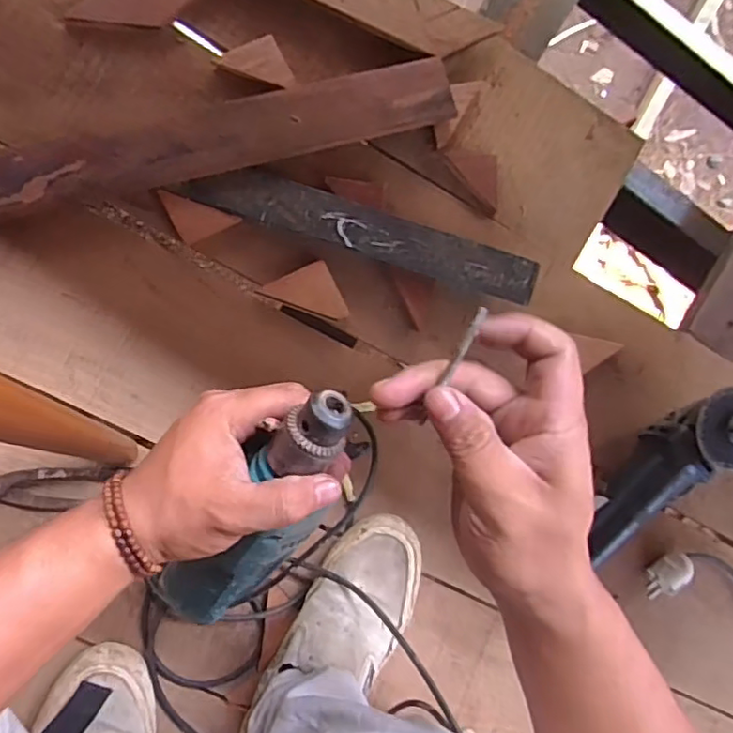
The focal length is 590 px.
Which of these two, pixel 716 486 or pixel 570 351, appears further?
pixel 716 486

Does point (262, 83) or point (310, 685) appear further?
point (262, 83)

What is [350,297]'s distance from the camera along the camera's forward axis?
2.059 ft

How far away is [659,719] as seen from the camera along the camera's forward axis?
29.4cm

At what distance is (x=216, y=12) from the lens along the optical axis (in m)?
0.608

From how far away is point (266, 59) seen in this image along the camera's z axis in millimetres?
609

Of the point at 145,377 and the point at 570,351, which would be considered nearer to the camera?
the point at 570,351

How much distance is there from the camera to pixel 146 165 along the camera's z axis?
0.580 meters

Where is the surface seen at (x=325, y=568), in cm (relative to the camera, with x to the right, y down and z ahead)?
(-4.2, 20.3, 58.7)

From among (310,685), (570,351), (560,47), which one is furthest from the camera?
(560,47)

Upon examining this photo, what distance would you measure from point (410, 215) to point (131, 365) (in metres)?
0.328

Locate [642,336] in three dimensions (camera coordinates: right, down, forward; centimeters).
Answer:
(31.6, -3.4, 68.8)

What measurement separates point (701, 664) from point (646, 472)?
25.7 cm

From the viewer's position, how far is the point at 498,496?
0.251 metres

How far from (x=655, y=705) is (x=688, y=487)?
1.270ft

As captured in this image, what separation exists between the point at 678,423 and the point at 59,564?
60.0cm

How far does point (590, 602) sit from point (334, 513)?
360 millimetres

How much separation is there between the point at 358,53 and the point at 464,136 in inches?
5.64

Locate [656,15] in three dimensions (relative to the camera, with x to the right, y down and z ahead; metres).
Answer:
(0.410, -0.496, 0.863)

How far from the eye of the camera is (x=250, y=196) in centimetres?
60.0

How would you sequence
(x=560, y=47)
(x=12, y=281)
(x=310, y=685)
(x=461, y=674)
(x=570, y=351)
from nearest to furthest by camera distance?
(x=570, y=351) < (x=310, y=685) < (x=12, y=281) < (x=461, y=674) < (x=560, y=47)

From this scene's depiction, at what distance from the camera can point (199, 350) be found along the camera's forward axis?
60.6cm

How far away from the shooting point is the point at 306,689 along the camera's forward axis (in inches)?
18.51
